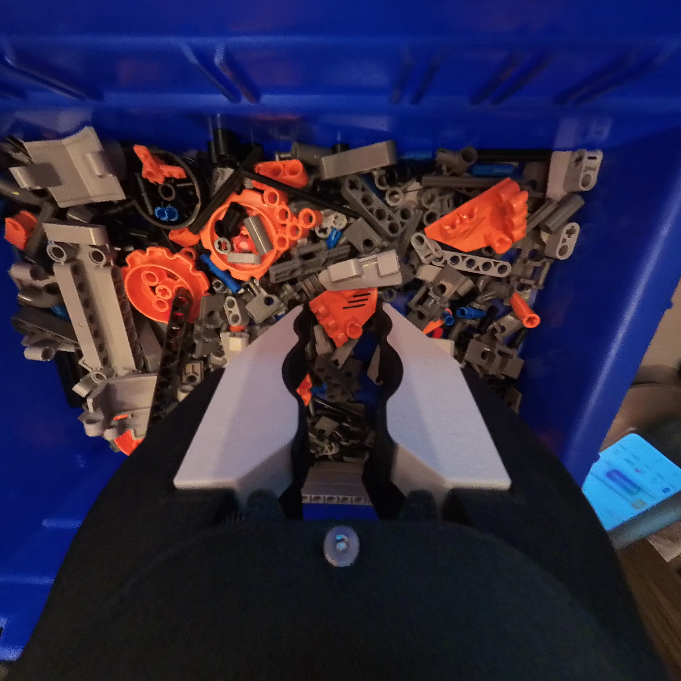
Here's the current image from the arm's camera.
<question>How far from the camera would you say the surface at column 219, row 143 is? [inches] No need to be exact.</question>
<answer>4 inches</answer>
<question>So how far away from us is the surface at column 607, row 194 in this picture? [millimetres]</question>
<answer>117 millimetres</answer>
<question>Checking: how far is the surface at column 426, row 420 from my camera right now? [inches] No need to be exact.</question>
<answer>3 inches</answer>
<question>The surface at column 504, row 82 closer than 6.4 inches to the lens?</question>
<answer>yes</answer>
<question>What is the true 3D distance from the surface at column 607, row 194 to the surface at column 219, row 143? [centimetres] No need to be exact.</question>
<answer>15 centimetres</answer>
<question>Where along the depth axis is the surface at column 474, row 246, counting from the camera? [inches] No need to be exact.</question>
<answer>5 inches</answer>
